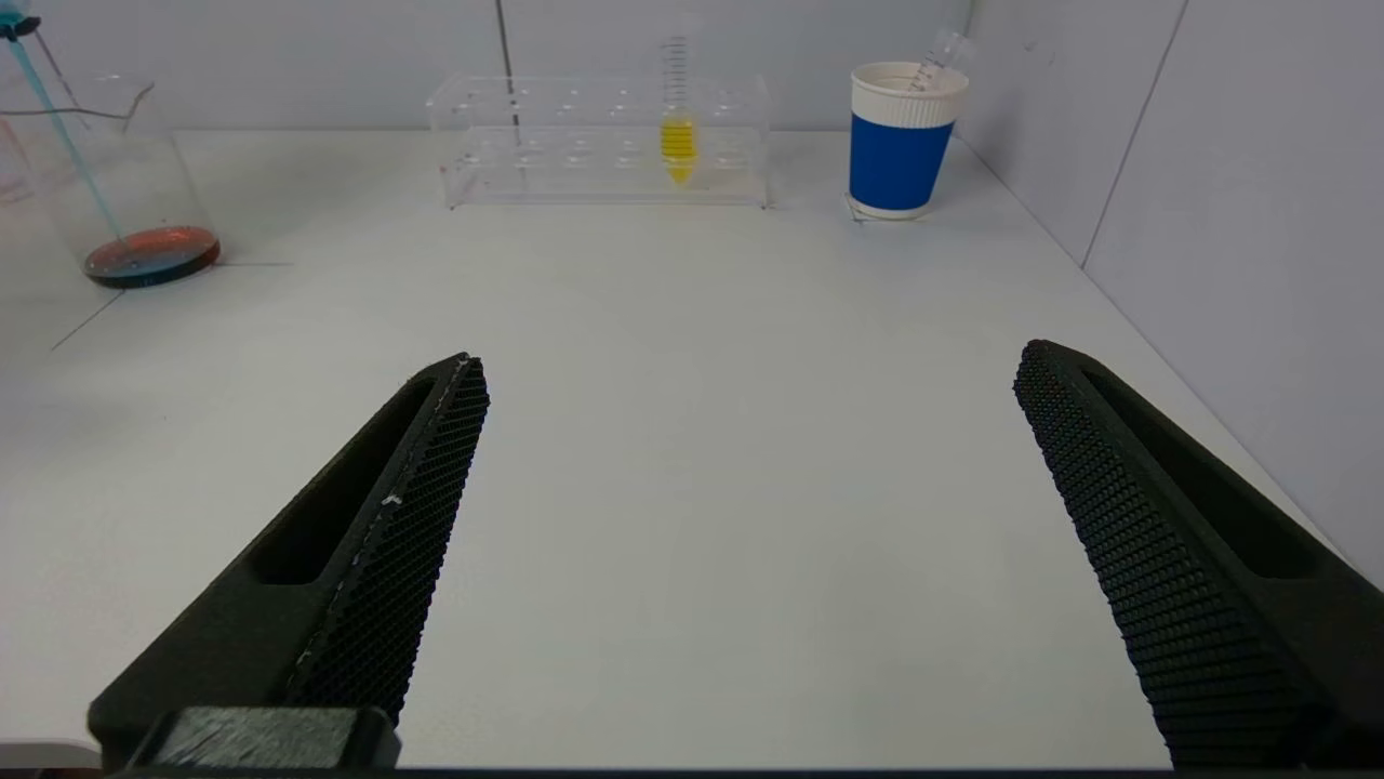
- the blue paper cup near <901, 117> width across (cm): 6.3
